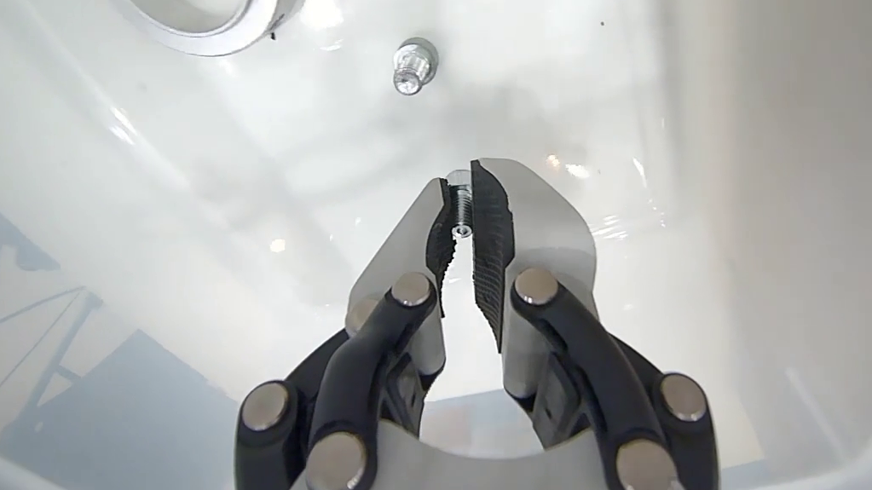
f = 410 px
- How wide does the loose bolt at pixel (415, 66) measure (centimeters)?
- 1.3 centimeters
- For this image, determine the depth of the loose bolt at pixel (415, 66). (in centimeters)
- 11.7 centimeters
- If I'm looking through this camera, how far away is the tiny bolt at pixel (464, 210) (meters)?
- 0.124 meters
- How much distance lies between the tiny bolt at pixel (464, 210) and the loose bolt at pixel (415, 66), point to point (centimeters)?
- 4.4 centimeters
